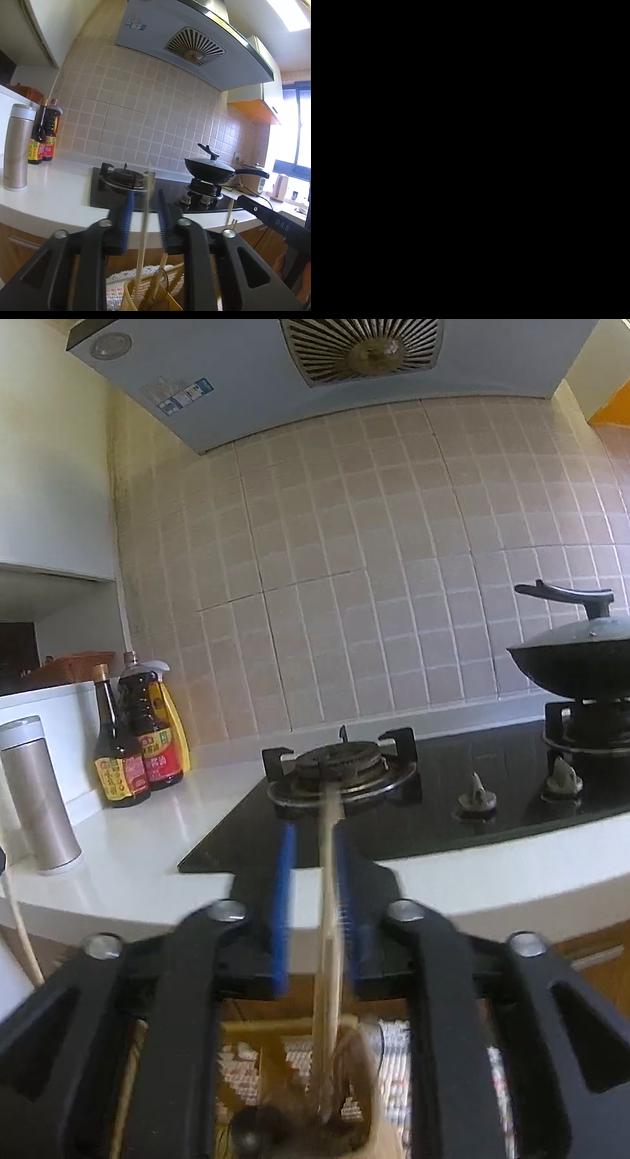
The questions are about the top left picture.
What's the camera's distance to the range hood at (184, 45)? 64.8 cm
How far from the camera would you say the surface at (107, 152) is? 78.9 cm
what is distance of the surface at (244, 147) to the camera 123.6 cm
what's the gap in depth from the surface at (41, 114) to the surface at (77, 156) 27.6 cm
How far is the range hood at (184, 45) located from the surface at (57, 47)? 67.0 cm
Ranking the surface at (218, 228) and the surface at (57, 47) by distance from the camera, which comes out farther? the surface at (57, 47)
